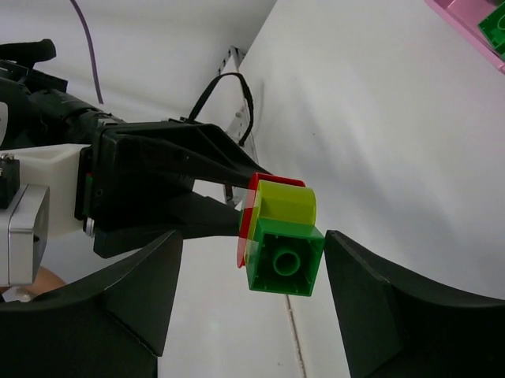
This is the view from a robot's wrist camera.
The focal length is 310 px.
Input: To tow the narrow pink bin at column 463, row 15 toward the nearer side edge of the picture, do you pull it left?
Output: no
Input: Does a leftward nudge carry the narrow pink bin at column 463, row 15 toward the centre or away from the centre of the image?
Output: toward the centre
